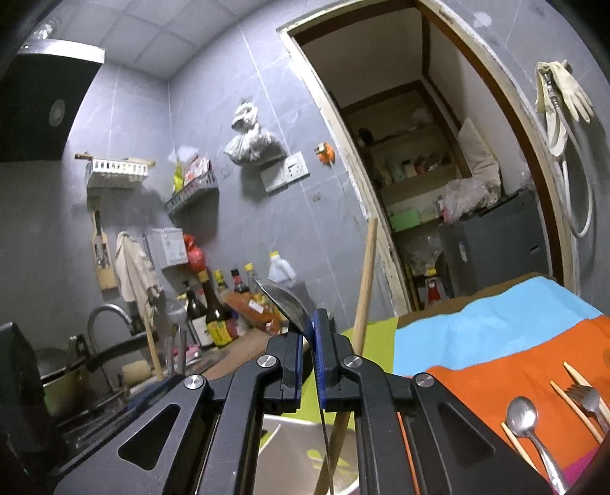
Prompt: Which has the larger distance to the camera, the spot at pixel [453, 187] or the spot at pixel [159, 350]?
Response: the spot at pixel [453, 187]

Prompt: What's the depth of the spot at pixel [222, 253] in this frame? Measure in centimetres. Roughly is fine.
Response: I'd say 93 cm.

Prompt: What's the camera depth reading for the spot at pixel [370, 156]? Measure in centimetres. Roughly is fine.
Response: Maybe 181 cm.

Prompt: how far away is the spot at pixel [444, 313] from the camera in this shot
Measure in centimetres. Roughly is fine.
Response: About 38 cm from the camera.

Prompt: Which is at a greater distance from the camera, the spot at pixel [393, 130] or the spot at pixel [286, 423]?
Response: The spot at pixel [393, 130] is the more distant one.

Prompt: The spot at pixel [286, 423] to the spot at pixel [393, 130], how far? Measure in centimetres. Roughly is fine.
Response: The distance is about 217 cm.

Prompt: Using depth, how far is the spot at pixel [222, 253] from the spot at pixel [159, 350]? Measure in centimetres. Roughly is fine.
Response: Around 47 cm.

